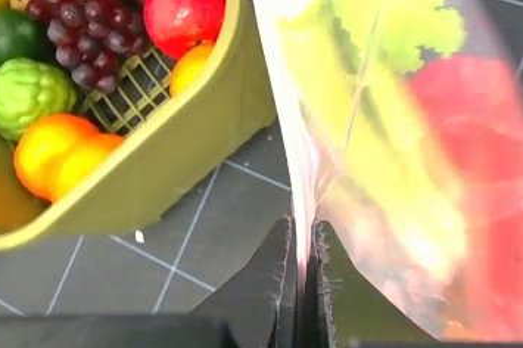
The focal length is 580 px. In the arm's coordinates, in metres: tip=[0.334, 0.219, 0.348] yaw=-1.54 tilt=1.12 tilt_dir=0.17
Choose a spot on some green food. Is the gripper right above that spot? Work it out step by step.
Green food: at (27, 90)
Going straight down, the gripper lands at: (427, 275)
Error right in the image: about -0.317 m
Error up in the image: about 0.152 m
Image right, in the arm's axes = (cos(yaw), sin(yaw)) = (cos(-1.54), sin(-1.54)) = (0.031, -1.000)
Image up, in the arm's axes = (-sin(yaw), cos(yaw)) = (1.000, 0.031)
Move = error right * image right + error up * image up = -0.317 * (0.031, -1.000) + 0.152 * (1.000, 0.031) = (0.142, 0.322) m
New position = tip + move = (0.334, 0.219) + (0.142, 0.322) = (0.476, 0.541) m
Distance to move = sqrt(0.142^2 + 0.322^2) = 0.352 m
Lined up (within 0.02 m)? 0.352 >= 0.02, so no
